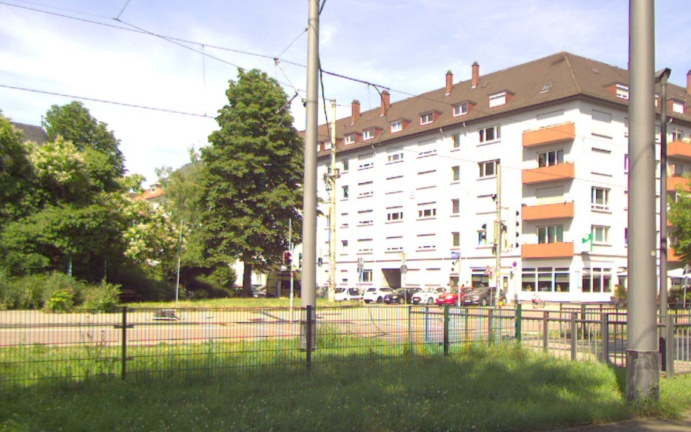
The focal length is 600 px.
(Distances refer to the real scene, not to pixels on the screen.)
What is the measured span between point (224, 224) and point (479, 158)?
22.5m

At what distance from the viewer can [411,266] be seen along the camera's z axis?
57.2 meters

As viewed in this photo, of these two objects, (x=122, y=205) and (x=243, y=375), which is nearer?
(x=243, y=375)

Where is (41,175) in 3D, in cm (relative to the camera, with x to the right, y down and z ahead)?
(-1567, -196, 3148)

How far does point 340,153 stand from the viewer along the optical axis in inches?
2605

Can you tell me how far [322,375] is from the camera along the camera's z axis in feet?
27.6

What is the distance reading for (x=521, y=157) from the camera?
1930 inches

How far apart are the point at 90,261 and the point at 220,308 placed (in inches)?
354

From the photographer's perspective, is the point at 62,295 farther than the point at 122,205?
No

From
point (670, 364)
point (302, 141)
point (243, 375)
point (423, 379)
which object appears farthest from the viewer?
point (302, 141)

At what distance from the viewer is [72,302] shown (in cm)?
2742

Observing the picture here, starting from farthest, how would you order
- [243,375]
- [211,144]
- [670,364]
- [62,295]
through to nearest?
[211,144]
[62,295]
[670,364]
[243,375]

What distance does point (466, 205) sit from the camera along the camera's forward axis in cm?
5282

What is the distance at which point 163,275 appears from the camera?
135ft

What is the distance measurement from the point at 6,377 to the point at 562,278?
4945cm

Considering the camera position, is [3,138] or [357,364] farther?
[3,138]

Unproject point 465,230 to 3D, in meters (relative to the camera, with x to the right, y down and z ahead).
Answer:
(10.66, 1.30, 52.66)

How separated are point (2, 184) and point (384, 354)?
2789 centimetres

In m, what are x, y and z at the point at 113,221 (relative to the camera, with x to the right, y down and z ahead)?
(-12.41, 0.31, 32.32)

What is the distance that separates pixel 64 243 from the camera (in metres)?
30.3

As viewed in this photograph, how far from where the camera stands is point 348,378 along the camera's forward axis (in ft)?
27.1

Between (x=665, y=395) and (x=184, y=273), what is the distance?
39.4 metres

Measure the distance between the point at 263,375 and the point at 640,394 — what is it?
15.7 feet
